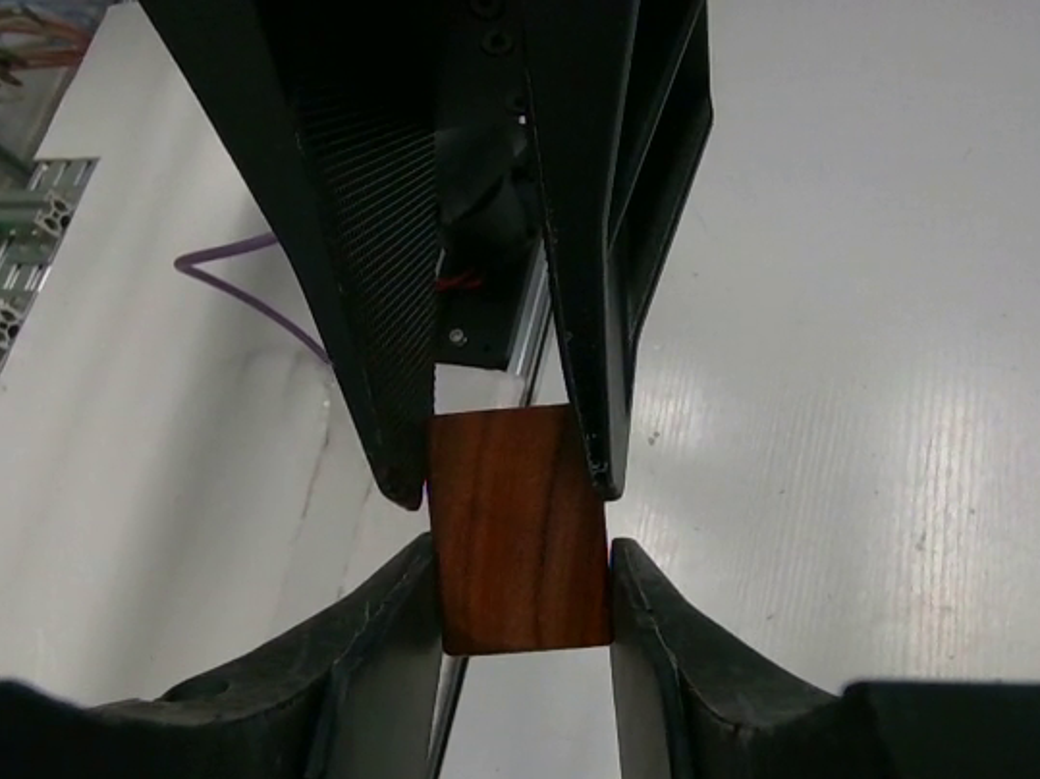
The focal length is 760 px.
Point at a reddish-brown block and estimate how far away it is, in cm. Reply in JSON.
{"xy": [521, 531], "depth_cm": 12.9}
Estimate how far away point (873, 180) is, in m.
0.49
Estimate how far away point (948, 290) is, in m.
0.45
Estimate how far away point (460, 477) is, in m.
0.13
